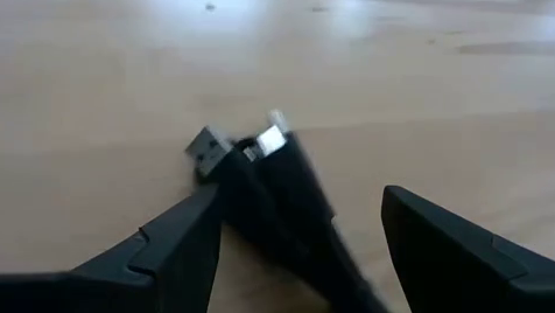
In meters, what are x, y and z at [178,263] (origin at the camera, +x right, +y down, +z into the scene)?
(-0.018, 0.020, 0.071)

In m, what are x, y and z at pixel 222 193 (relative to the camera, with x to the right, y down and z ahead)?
(-0.018, 0.012, 0.126)

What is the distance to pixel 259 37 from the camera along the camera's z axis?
180 mm

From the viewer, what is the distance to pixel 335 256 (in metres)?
0.121

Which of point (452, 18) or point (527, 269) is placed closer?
point (527, 269)

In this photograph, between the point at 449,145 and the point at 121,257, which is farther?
the point at 449,145

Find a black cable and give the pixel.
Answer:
(275, 188)

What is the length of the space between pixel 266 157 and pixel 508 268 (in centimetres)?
8.1

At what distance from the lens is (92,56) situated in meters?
0.145

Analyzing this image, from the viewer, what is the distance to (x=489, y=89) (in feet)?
0.719

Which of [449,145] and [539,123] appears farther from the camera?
[539,123]

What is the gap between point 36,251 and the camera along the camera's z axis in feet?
0.355

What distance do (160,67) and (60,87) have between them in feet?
0.123

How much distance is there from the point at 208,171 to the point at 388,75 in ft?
0.381

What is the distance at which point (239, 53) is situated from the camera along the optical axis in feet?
0.558

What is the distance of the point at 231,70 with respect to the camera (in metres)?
0.163

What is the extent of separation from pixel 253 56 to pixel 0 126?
101mm

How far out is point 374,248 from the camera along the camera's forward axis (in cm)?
14.3
